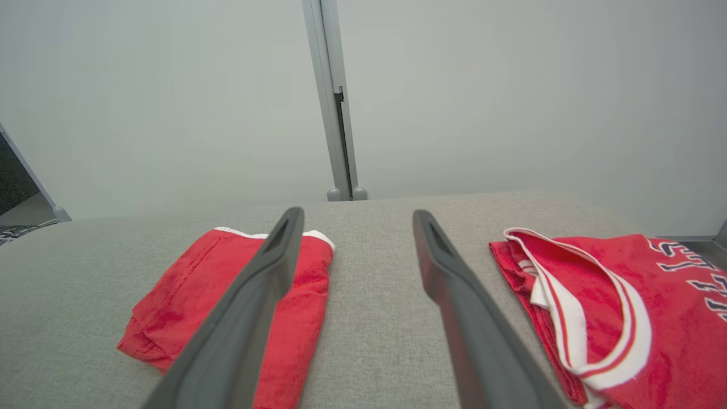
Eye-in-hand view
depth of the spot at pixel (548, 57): 54.9 cm
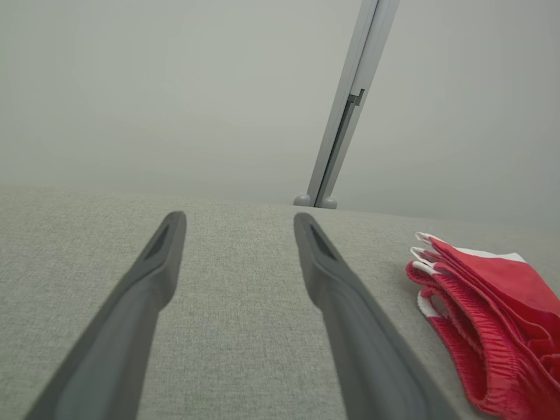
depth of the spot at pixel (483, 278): 25.7 cm
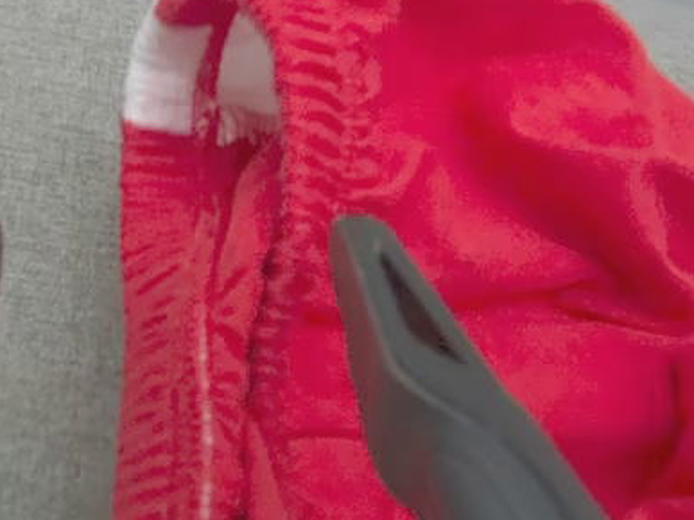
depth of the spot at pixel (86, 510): 12.9 cm
